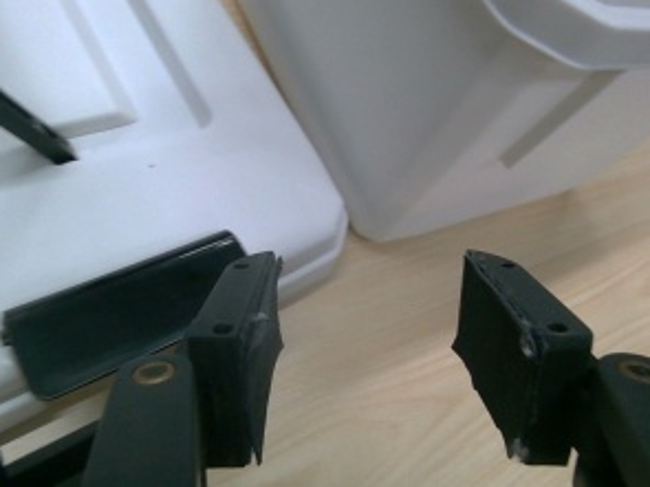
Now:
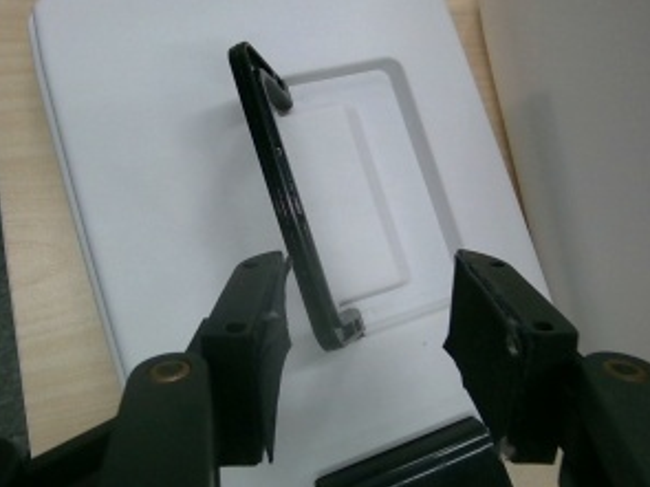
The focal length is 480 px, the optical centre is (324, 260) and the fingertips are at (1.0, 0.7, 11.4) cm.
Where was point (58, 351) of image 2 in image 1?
out of view
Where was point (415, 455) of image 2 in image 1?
[139, 268]
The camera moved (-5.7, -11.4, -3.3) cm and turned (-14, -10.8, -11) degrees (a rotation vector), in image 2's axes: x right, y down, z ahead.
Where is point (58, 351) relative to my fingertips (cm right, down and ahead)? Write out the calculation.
Match in image 1: out of view, so can't triangulate
Estimated depth ≈ 19.0 cm
Right of the camera = (x − centre x) × depth ÷ focal length = (58 − 324) × 19.0 ÷ 480 = -10.5 cm
Down from the camera = (y − centre y) × depth ÷ focal length = (351 − 260) × 19.0 ÷ 480 = 3.6 cm
Offset = (right, down, depth) − fingertips = (-10.5, 3.6, 19.0) − (1.0, 0.7, 11.4) = (-11.5, 2.9, 7.6) cm
Is that point where the fingertips would close? no
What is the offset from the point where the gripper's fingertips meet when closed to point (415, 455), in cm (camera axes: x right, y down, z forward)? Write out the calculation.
Match in image 1: (139, 268)
Lens distortion: small
Corrected for the turn = (139, 268) rotated by (14, 10.8, 11) degrees = (245, 125)
Parallax in y = 125 − 455 = -330 px
Pixels from centre = 125 − 260 = -135 px
Depth = (focal length × move down − pixels from centre × move ahead) ÷ parallax = (480 × (-11.4) − (-135) × (-3.3)) ÷ (-330) = (-5472 − 445.5) ÷ (-330) = -5917.5 ÷ (-330) = 17.9 cm
Right of the camera = (x − centre x) × depth ÷ focal length = (415 − 324) × 17.9 ÷ 480 = 3.4 cm
Down from the camera = (y − centre y) × depth ÷ focal length = (455 − 260) × 17.9 ÷ 480 = 7.3 cm
Offset = (right, down, depth) − fingertips = (3.4, 7.3, 17.9) − (1.0, 0.7, 11.4) = (2.4, 6.6, 6.5) cm
Is that point where the fingertips would close? no
